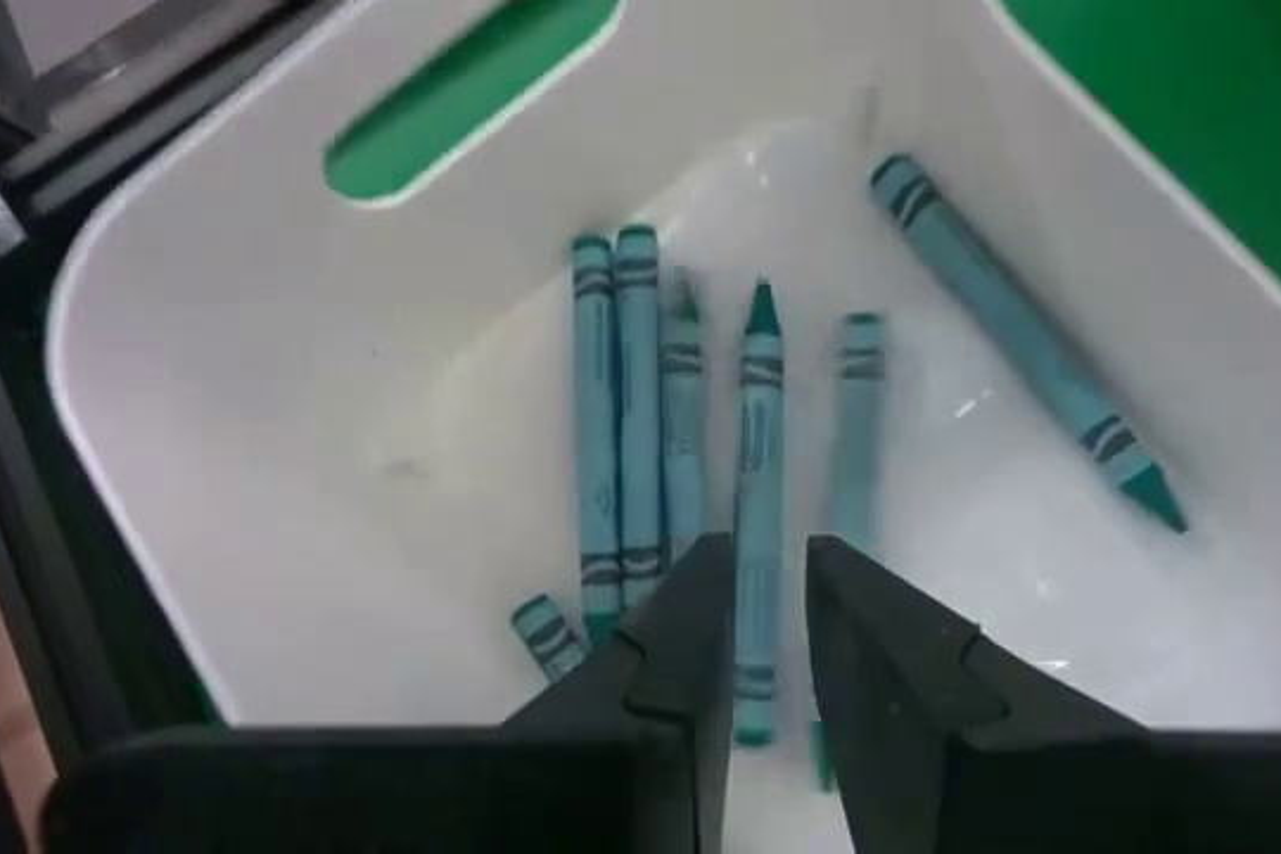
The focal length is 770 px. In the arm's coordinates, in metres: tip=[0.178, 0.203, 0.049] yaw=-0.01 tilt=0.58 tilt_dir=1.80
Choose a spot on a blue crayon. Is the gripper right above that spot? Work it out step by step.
Blue crayon: at (757, 451)
Where the gripper would land: (787, 576)
Error right in the image ~ -0.005 m
Error up in the image ~ 0.025 m
Image right, in the arm's axes = (cos(yaw), sin(yaw)) = (cos(-0.01), sin(-0.01)) = (1.000, -0.010)
Image up, in the arm's axes = (-sin(yaw), cos(yaw)) = (0.010, 1.000)
Move = error right * image right + error up * image up = -0.005 * (1.000, -0.010) + 0.025 * (0.010, 1.000) = (-0.005, 0.025) m
Goal = tip + move = (0.178, 0.203) + (-0.005, 0.025) = (0.173, 0.228) m
Length of the move = sqrt((-0.005)**2 + 0.025**2) = 0.025 m
Lined up (within 0.02 m)? 0.025 >= 0.02, so no
